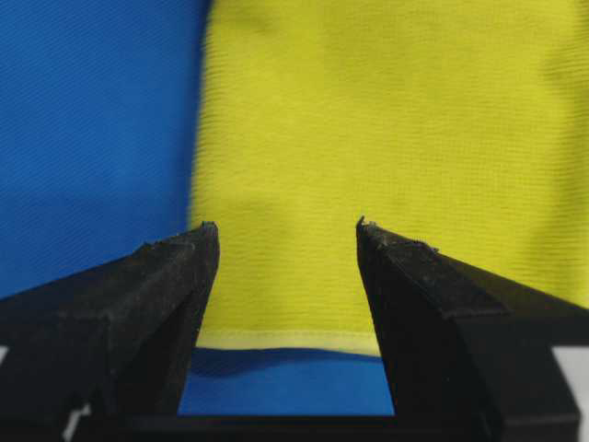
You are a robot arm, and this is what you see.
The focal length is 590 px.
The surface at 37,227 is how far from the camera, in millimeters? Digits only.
201
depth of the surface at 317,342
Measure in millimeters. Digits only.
195
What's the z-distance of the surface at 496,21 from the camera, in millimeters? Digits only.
216
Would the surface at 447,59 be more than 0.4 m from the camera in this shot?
no
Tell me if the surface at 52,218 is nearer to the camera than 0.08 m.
no
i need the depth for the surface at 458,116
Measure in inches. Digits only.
8.3
